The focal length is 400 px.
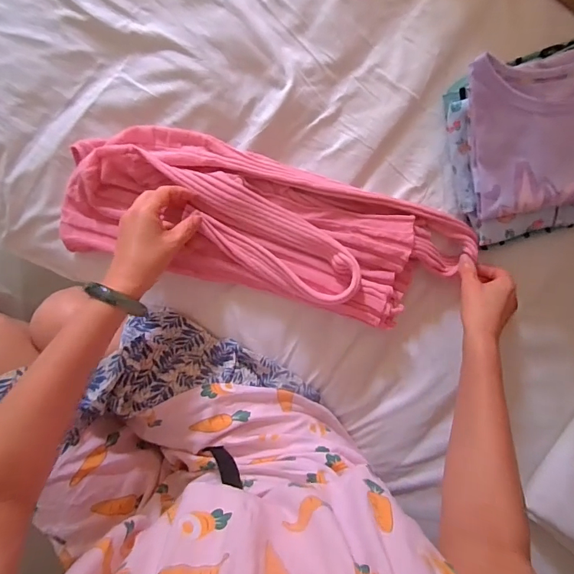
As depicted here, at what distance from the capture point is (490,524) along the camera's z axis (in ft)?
1.31

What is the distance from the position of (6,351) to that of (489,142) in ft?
2.12

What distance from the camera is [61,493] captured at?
1.550 ft

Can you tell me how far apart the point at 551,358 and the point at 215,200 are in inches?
20.66

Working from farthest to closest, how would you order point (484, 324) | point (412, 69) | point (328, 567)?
point (412, 69) > point (484, 324) > point (328, 567)

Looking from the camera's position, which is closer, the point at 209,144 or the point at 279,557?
the point at 279,557

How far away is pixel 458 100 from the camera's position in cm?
52.0

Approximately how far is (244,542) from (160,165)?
410mm

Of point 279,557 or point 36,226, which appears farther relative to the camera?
point 36,226

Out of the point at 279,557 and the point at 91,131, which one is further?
the point at 91,131

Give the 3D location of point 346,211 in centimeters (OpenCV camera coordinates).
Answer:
(7.9, -10.0, 53.4)

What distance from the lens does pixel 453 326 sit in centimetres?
56.7

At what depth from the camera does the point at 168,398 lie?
50.0 centimetres

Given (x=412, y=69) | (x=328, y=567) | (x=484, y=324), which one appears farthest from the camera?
(x=412, y=69)

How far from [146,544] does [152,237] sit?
0.29 meters

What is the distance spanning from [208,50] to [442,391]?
0.55m

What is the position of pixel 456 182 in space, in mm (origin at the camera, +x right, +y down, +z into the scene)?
(229, -141, 545)

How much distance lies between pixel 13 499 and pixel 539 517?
0.65m

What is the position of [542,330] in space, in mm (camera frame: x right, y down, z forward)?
(369, 63, 582)

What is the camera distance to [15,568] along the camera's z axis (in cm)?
32.1

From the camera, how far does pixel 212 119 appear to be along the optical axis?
1.701 ft

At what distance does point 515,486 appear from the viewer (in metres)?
0.42

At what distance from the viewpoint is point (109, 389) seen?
1.589 feet
